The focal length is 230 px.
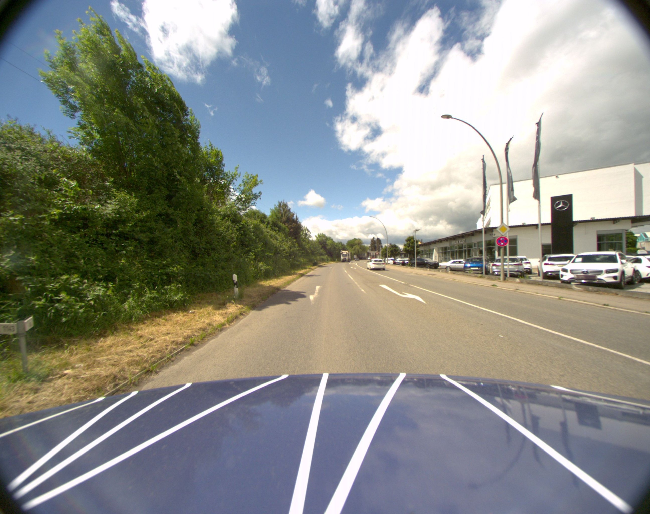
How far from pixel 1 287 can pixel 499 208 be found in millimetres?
39072

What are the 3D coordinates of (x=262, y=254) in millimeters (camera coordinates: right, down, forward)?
(-5047, -409, 18216)

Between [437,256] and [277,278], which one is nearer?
[277,278]

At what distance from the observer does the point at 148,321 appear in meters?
5.63

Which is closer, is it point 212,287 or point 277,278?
point 212,287

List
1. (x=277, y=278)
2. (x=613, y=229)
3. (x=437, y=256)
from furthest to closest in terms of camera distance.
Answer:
1. (x=437, y=256)
2. (x=613, y=229)
3. (x=277, y=278)

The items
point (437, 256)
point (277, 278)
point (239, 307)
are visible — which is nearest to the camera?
point (239, 307)

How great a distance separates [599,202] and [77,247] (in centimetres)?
4173

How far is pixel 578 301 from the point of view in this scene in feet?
27.2

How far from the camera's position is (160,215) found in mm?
7873

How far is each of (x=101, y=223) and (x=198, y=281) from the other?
3234 millimetres

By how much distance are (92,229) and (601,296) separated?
1688cm

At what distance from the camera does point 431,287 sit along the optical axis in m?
12.4

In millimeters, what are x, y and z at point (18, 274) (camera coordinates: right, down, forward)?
(-5437, 263, 4028)

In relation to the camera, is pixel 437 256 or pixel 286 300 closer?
pixel 286 300

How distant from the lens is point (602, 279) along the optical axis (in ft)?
31.8

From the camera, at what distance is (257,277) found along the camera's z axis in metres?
13.6

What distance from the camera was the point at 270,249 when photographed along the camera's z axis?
65.7 feet

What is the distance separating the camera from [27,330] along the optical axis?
3679 millimetres

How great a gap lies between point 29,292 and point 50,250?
1.47 m

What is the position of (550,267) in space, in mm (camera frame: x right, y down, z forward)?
(13953, 505, 14238)

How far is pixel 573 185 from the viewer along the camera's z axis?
86.3 feet

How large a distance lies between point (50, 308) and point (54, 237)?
1979mm
